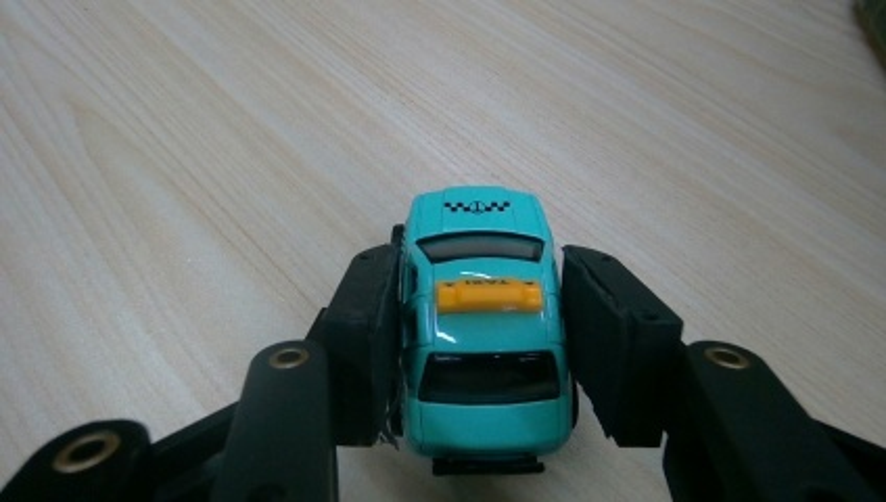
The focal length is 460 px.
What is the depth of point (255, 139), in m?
0.149
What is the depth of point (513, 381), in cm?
8.1
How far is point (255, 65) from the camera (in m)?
0.163
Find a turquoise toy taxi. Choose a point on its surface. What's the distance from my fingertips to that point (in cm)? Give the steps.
Where the fingertips would meet: at (478, 277), depth ≈ 11.2 cm
Turquoise toy taxi: at (487, 413), depth ≈ 7.9 cm
Forward = object depth - fingertip depth = 7.9 - 11.2 = -3.3 cm
Right of the fingertips ≈ -0.1 cm
Down from the fingertips ≈ 2.2 cm
Straight-line distance = √(forward² + right² + down²) = √((-3.3)² + (-0.1)² + 2.2²) = 4.0 cm
